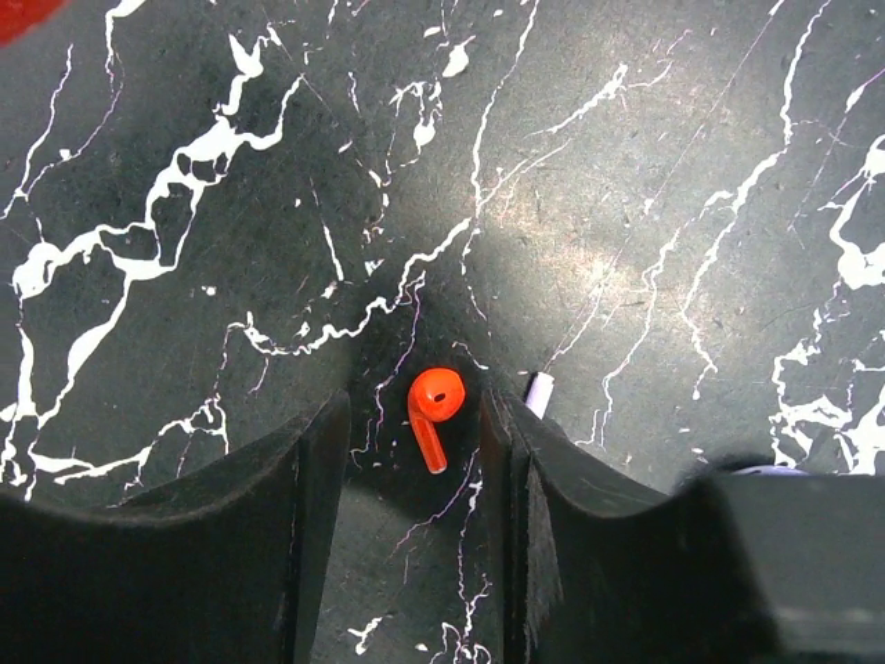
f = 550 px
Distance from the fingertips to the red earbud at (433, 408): 1.4 cm.
